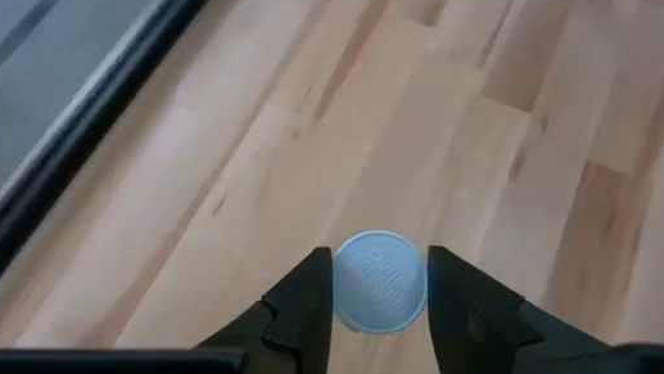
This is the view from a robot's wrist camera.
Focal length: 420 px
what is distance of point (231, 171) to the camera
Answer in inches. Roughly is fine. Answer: 12 in
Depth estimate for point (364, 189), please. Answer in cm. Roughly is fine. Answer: 29 cm
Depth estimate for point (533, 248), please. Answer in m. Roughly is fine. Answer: 0.26 m
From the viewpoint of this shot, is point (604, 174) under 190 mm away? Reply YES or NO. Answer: NO
